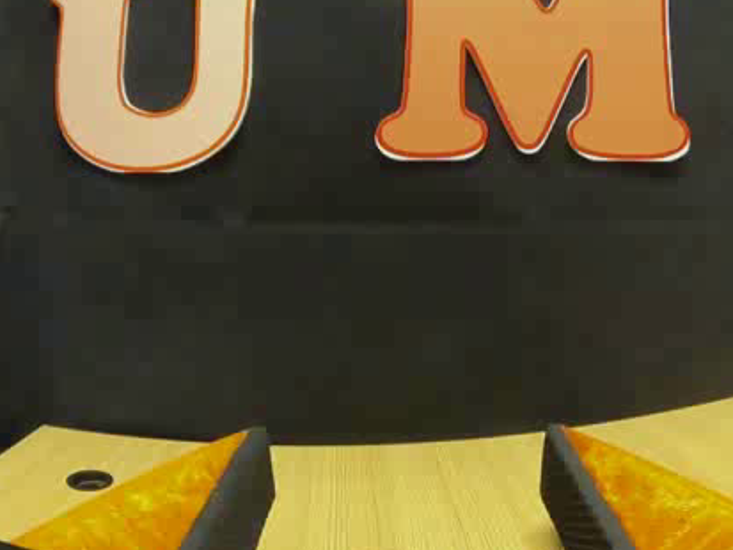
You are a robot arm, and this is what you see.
Query: Is pixel (577, 249) less than 30 inches from the camera?
[A] No [B] Yes
Result: B
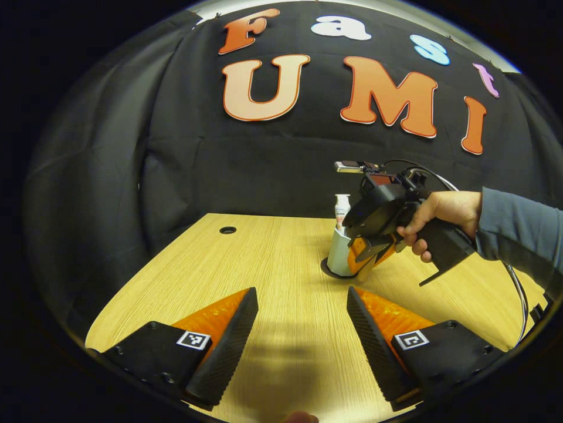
Query: Is pixel (146, 227) less than 10 inches from the camera?
[A] No [B] Yes
Result: A
